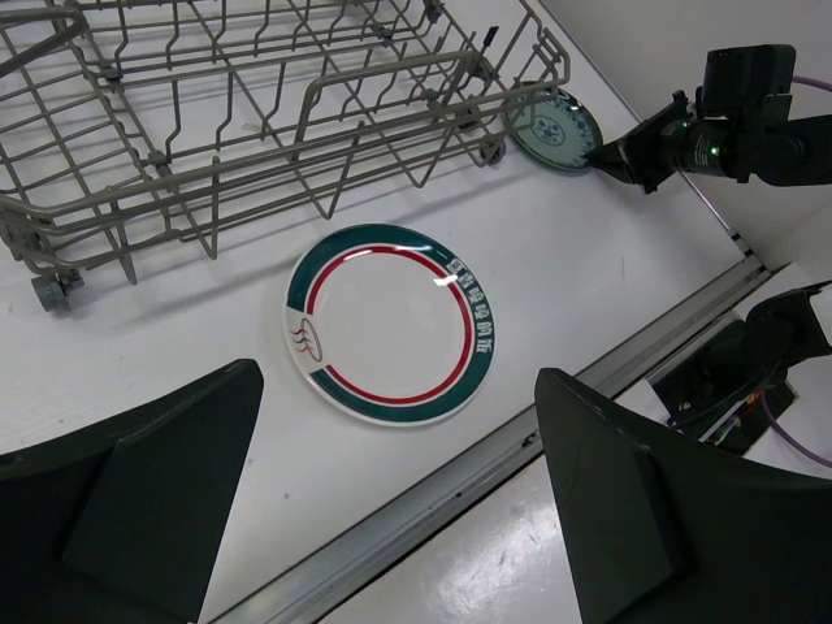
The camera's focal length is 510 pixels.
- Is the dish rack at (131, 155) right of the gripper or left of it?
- Left!
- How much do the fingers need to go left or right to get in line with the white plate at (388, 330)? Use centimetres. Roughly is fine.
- Approximately 2 centimetres to the left.
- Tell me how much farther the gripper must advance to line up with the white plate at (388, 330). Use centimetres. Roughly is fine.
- I'd say 21 centimetres.
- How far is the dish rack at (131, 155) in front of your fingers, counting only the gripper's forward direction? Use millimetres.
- 275 millimetres.
